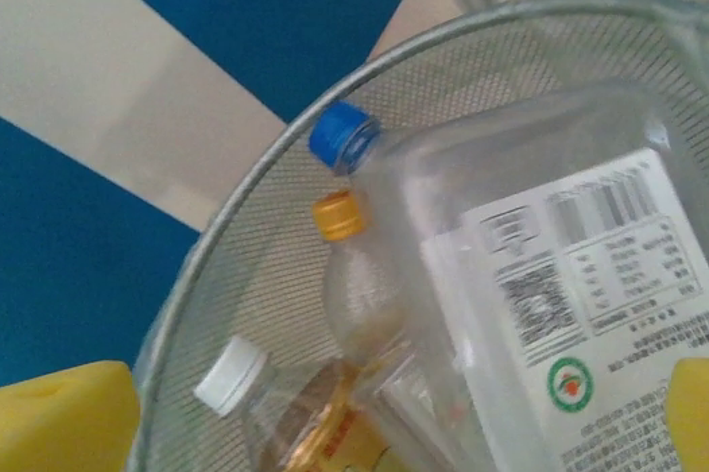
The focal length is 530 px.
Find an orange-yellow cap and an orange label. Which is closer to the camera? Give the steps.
Orange-yellow cap: pixel (340, 217), depth ≈ 25.8 cm
Orange label: pixel (344, 461), depth ≈ 20.8 cm
Comparison: 20.8 < 25.8
Answer: orange label
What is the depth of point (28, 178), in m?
0.358
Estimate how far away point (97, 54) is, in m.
0.375
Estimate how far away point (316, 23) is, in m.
0.500
